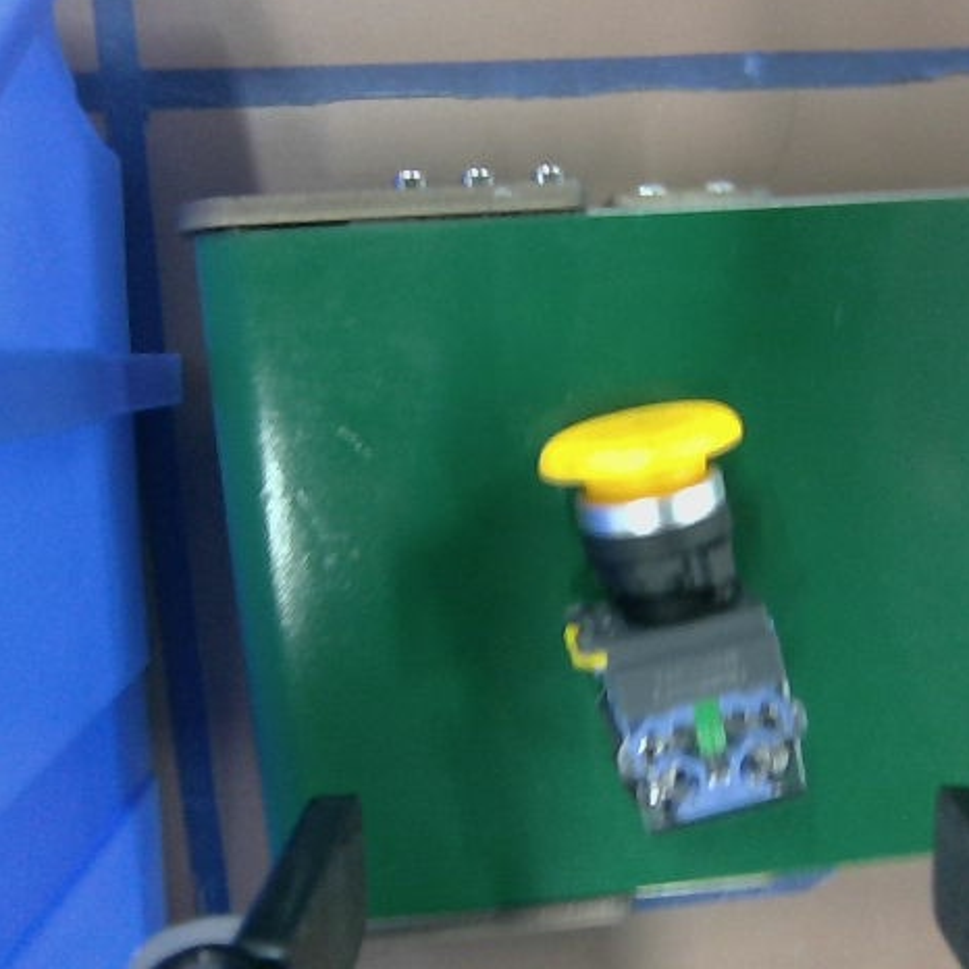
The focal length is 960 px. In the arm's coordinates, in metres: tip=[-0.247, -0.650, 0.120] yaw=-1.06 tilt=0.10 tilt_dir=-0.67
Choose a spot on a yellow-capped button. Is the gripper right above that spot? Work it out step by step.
Yellow-capped button: at (651, 450)
Where the gripper would land: (614, 747)
Error right in the image ~ 0.008 m
Error up in the image ~ 0.060 m
Image right, in the arm's axes = (cos(yaw), sin(yaw)) = (cos(-1.06), sin(-1.06)) = (0.489, -0.872)
Image up, in the arm's axes = (-sin(yaw), cos(yaw)) = (0.872, 0.489)
Move = error right * image right + error up * image up = 0.008 * (0.489, -0.872) + 0.060 * (0.872, 0.489) = (0.056, 0.022) m
Target = tip + move = (-0.247, -0.650) + (0.056, 0.022) = (-0.191, -0.628) m
Length of the move = sqrt(0.056**2 + 0.022**2) = 0.060 m
Lined up (within 0.02 m)? 0.060 >= 0.02, so no
